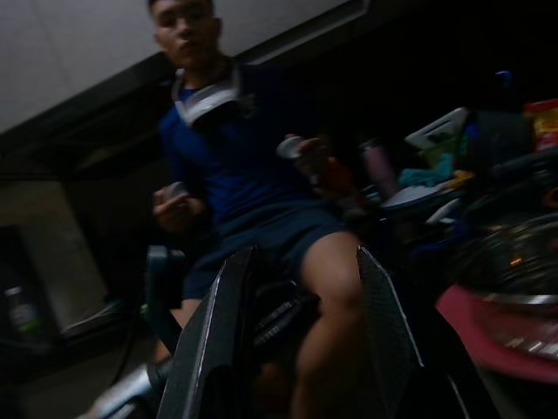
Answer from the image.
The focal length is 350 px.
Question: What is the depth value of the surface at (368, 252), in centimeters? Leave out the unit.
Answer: 10.6

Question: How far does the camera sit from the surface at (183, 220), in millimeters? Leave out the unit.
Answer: 900

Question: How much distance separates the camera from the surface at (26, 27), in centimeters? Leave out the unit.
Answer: 101.7

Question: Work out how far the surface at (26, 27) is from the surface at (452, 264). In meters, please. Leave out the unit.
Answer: 1.252

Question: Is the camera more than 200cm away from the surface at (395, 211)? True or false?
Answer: false

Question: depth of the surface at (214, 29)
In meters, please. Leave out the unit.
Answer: 0.911

